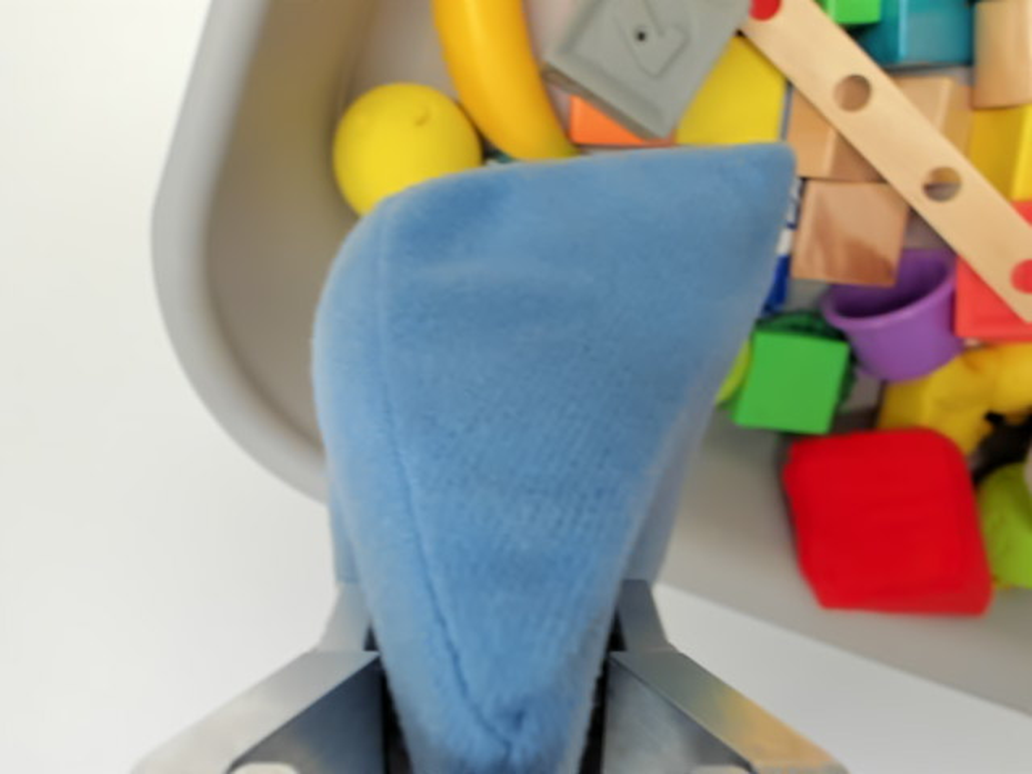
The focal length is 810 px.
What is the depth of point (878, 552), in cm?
36.1
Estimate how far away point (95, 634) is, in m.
0.45
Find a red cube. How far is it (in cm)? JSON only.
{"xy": [882, 507], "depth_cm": 36.6}
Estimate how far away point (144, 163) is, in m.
0.38
